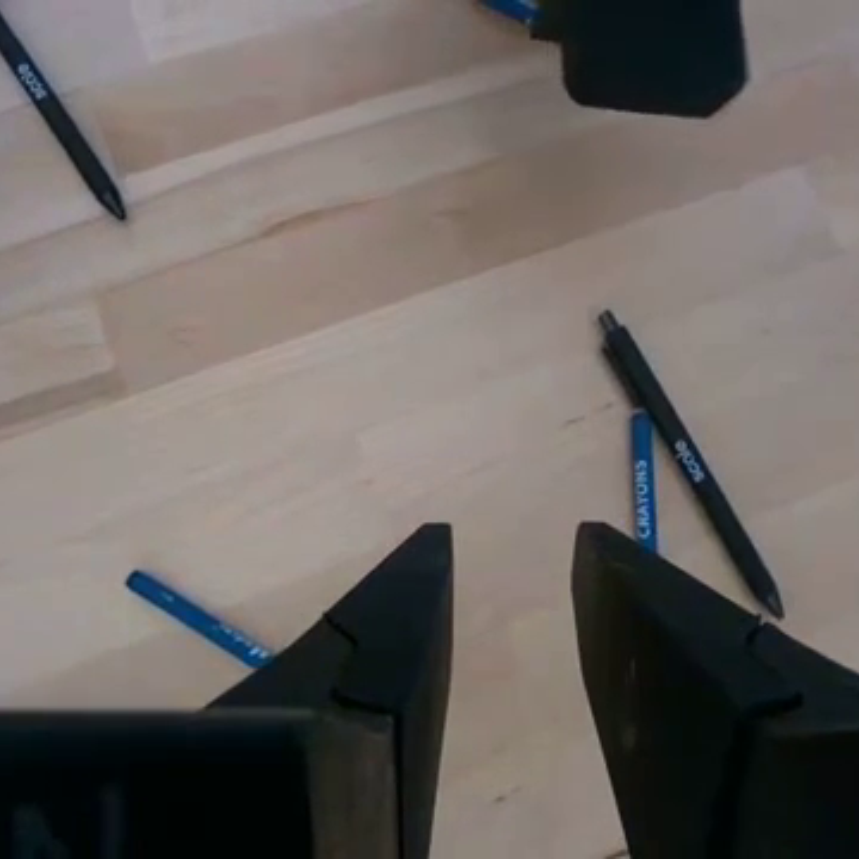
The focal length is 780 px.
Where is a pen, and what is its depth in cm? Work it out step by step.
Pixel: (628, 361)
Edge pixels: (601, 317), (779, 616)
Size in the image = √((779 - 601)² + (616 - 317)²) = 348 px
True size ≈ 14.4 cm
Distance from the camera = focal length × true size / size in the image = 780 × 14.4 / 348 = 32.3 cm
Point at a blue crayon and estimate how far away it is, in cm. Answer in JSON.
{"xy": [144, 585], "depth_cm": 29.8}
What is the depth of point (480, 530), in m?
0.316
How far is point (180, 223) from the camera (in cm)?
33.1
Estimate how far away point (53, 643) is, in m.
0.296
